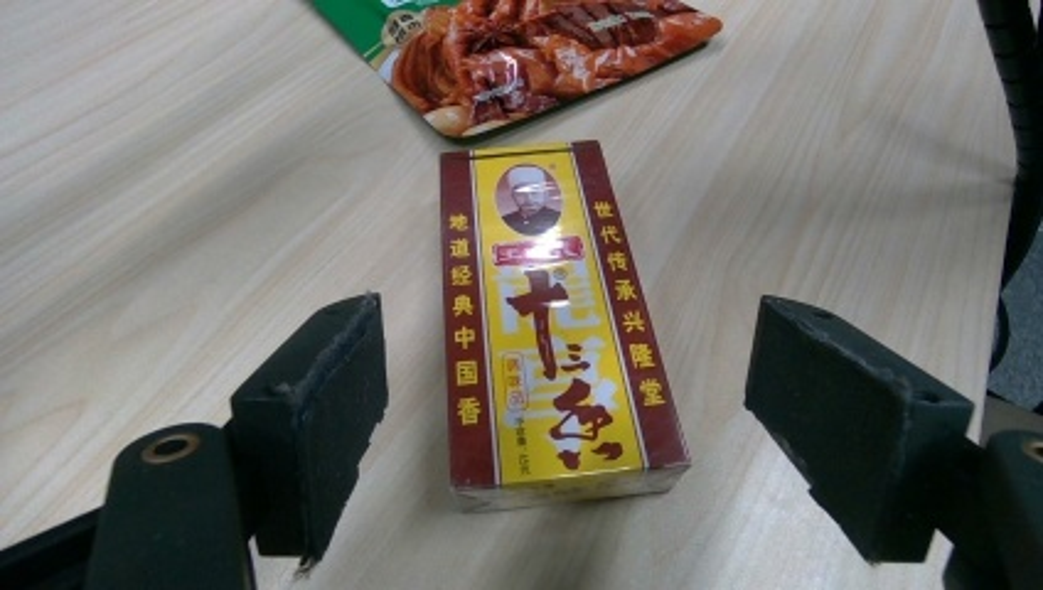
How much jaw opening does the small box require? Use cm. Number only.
5.7
